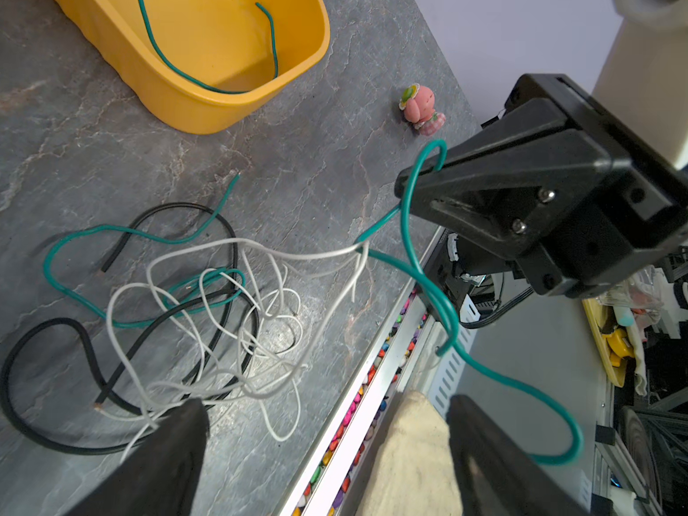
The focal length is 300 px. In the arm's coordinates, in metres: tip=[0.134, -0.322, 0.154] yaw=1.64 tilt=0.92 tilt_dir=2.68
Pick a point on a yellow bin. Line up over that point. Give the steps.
Yellow bin: at (208, 23)
Where the gripper would land: (204, 377)
Error right in the picture ≈ -0.029 m
Error up in the picture ≈ 0.263 m
Picture right, in the arm's axes = (cos(yaw), sin(yaw)) = (cos(1.64), sin(1.64)) = (-0.069, 0.998)
Picture up, in the arm's axes = (-sin(yaw), cos(yaw)) = (-0.998, -0.069)
Move = error right × picture right + error up × picture up = -0.029 × (-0.069, 0.998) + 0.263 × (-0.998, -0.069) = (-0.260, -0.047) m
Goal = tip + move = (0.134, -0.322) + (-0.260, -0.047) = (-0.126, -0.369) m
Distance to move = √((-0.260)² + (-0.047)²) = 0.264 m
Lined up to begin with (within 0.02 m)? 0.264 ≥ 0.02, so no
